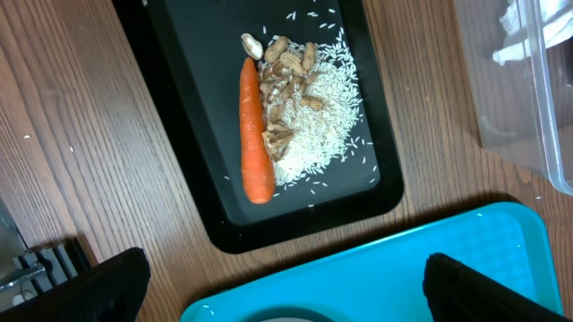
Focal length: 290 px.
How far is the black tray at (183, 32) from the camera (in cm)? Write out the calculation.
True span ~ 19.2 cm
Edges: (166, 129), (377, 72)
Span in the image = sqrt((377 - 166)**2 + (129 - 72)**2) = 219 px
Distance from the camera = focal length * true span / span in the image = 290 * 19.2 / 219 = 25.4 cm
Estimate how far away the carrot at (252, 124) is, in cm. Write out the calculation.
True span ~ 13.3 cm
Edges: (245, 59), (261, 203)
Span in the image = sqrt((261 - 245)**2 + (203 - 59)**2) = 145 px
Distance from the camera = focal length * true span / span in the image = 290 * 13.3 / 145 = 26.6 cm
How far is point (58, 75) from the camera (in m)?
0.279
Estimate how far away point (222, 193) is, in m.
0.304
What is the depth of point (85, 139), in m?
0.294
